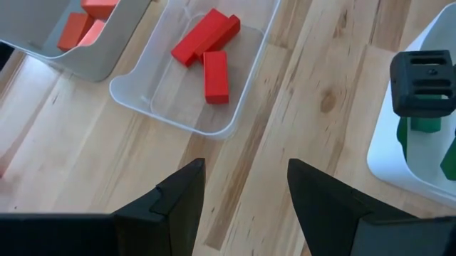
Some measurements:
To put the white plastic tray at column 423, row 148 at the image centre by sliding the object itself, should it move right or left?
a: left
b: right
a
Along the camera's left-right direction, which way would the orange cube at column 80, row 22 have to move to get closer to the red block at column 216, row 66: right or left?
a: right
b: left
a
Between the red block at column 216, row 66 and the orange cube at column 80, row 22, which would min() with key set to pixel x return, the red block at column 216, row 66 or the orange cube at column 80, row 22?
a: the orange cube
b: the red block
a
